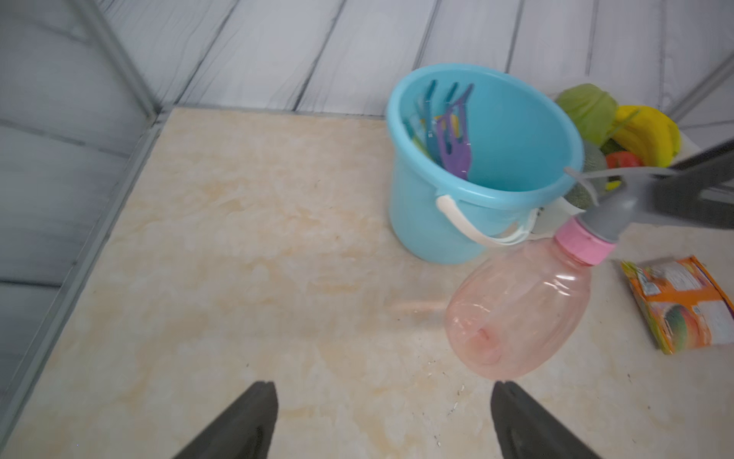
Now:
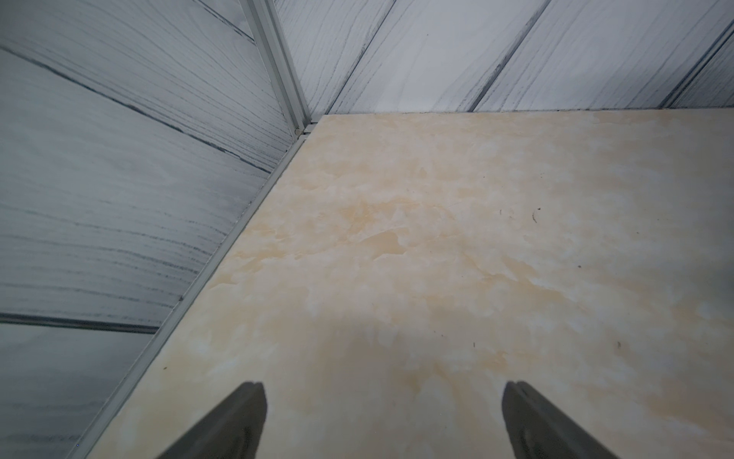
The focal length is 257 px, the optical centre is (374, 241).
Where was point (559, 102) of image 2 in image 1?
[344, 110]
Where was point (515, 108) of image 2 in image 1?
[322, 110]
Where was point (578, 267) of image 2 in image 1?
[328, 208]
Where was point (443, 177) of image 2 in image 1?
[269, 163]
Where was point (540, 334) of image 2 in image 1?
[306, 238]
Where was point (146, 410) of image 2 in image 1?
[89, 313]
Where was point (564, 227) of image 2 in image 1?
[327, 189]
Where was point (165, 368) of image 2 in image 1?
[94, 293]
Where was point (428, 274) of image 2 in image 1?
[257, 219]
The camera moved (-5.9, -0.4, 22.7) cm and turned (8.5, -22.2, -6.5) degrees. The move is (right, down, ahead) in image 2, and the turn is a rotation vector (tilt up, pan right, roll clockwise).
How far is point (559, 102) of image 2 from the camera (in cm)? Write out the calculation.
Same point in image 1: (344, 110)
Lens distortion: small, but non-square pixels can throw off triangulation
Depth by eye ≈ 32.5 cm
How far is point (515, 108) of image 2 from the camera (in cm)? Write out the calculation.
Same point in image 1: (322, 110)
Lens distortion: small, but non-square pixels can throw off triangulation
Depth by eye ≈ 34.0 cm
